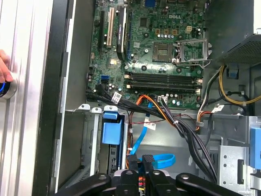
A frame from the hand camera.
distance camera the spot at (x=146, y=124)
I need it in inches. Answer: roughly 11.6 in
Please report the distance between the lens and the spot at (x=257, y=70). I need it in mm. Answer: roughly 331 mm
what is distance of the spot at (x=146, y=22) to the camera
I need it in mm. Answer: roughly 359 mm
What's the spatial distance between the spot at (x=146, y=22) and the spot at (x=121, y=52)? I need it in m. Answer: roughly 0.126 m
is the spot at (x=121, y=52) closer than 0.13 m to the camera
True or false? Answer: false
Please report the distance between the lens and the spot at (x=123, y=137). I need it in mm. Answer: roughly 213 mm
